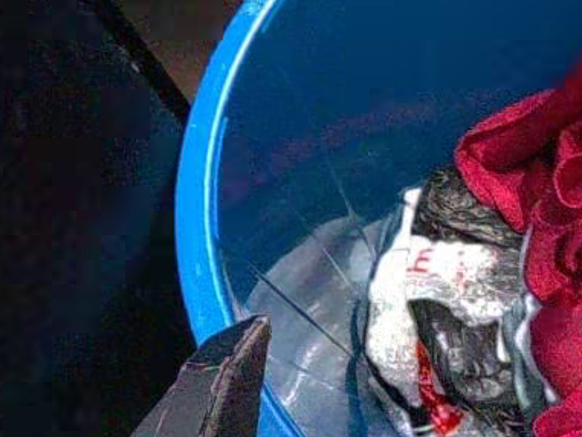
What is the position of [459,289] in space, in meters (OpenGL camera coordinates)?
(0.108, -0.046, -0.396)

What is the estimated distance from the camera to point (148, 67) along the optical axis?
274mm

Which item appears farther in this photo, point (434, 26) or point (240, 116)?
point (434, 26)

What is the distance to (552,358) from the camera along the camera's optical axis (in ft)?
0.907

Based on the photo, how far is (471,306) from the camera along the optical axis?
0.388 metres

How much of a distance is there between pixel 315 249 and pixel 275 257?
0.061 metres

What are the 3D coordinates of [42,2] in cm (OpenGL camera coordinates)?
(-7.5, 6.5, -20.3)

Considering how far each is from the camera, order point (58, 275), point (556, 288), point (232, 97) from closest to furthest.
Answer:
point (58, 275) < point (232, 97) < point (556, 288)

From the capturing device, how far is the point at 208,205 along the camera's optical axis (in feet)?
0.703

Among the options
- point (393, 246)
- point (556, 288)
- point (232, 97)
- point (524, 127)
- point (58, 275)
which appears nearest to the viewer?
point (58, 275)

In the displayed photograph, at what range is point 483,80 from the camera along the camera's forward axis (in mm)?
368

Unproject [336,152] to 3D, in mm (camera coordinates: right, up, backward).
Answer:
(25, 34, -333)

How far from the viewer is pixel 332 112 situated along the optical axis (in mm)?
312

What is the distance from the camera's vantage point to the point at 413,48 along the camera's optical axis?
32.7 cm

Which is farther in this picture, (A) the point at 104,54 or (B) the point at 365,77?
(B) the point at 365,77

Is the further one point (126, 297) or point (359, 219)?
point (359, 219)

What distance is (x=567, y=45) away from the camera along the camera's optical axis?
0.339 meters

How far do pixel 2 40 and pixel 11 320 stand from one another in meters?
0.077

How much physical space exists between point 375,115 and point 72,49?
0.176 meters

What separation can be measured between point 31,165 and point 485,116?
28.9 cm

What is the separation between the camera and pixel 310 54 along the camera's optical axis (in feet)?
0.914

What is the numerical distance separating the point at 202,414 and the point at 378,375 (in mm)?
342

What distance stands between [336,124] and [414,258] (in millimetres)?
137
